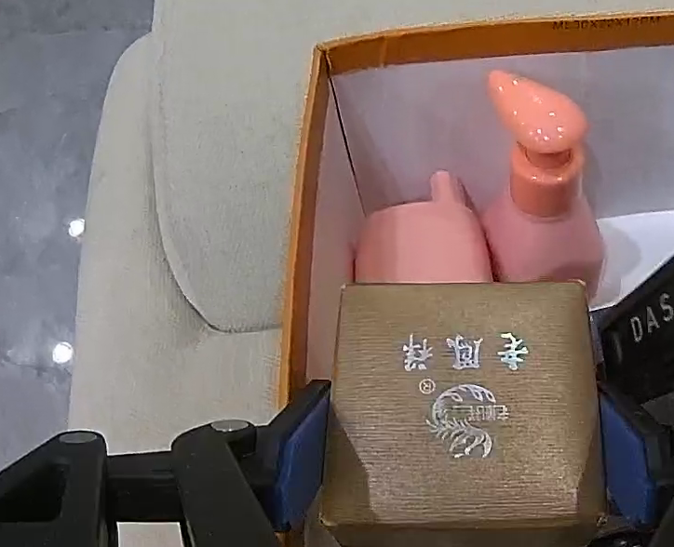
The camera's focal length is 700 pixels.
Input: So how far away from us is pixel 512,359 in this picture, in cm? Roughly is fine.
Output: 13 cm.
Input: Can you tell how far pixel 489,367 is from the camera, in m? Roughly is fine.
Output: 0.13 m.
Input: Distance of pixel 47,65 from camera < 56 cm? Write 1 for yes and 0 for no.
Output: 0
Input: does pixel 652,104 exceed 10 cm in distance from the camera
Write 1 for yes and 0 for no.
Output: 1
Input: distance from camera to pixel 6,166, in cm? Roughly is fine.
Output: 108 cm.
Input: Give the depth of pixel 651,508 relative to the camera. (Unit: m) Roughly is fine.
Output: 0.09 m.
